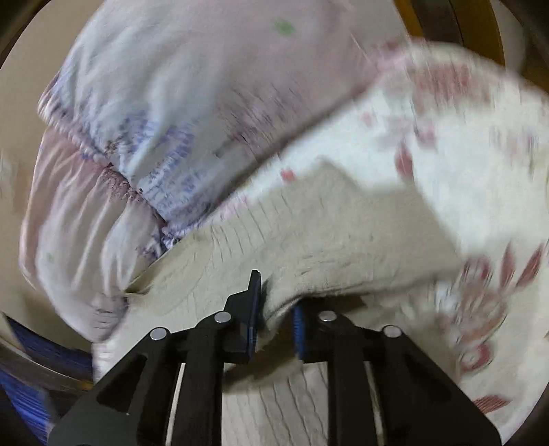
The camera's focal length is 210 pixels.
Locate the floral bed with one point. x=446, y=144
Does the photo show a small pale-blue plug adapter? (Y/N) N
